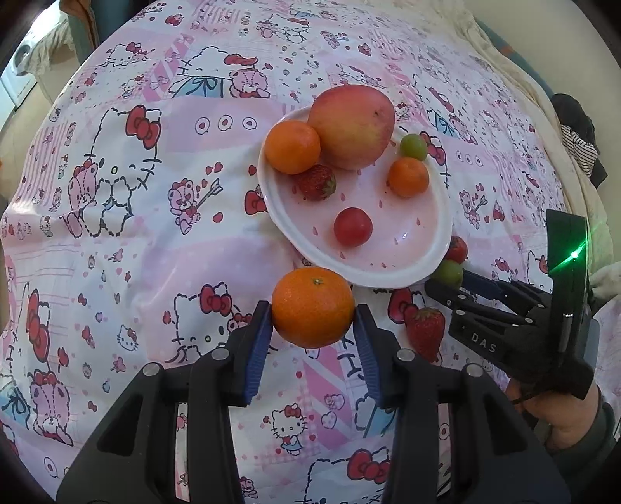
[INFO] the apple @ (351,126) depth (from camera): 16.5 cm
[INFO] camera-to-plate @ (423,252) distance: 20.8 cm
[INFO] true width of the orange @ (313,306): 4.0 cm
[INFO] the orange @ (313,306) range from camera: 10.3 cm
